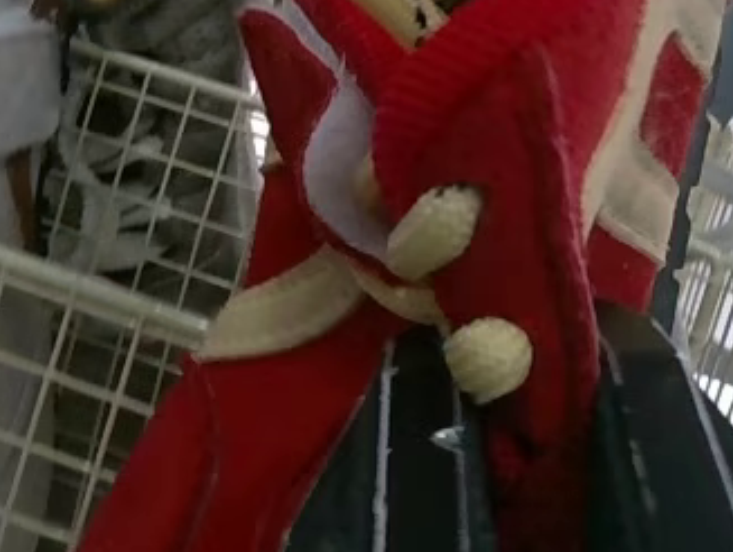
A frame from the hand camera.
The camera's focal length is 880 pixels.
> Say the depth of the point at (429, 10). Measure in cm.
Approximately 8.0 cm.
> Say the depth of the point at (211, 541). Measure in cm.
Approximately 9.7 cm.
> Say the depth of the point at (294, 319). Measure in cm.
Approximately 10.8 cm.
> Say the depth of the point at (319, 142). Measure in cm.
Approximately 8.4 cm.
